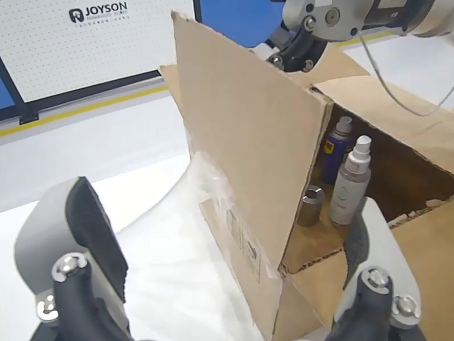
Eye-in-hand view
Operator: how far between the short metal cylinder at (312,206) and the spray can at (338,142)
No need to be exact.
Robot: 11 centimetres
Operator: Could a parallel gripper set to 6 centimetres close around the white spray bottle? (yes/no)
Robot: Yes
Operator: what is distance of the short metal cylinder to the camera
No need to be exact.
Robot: 37 centimetres
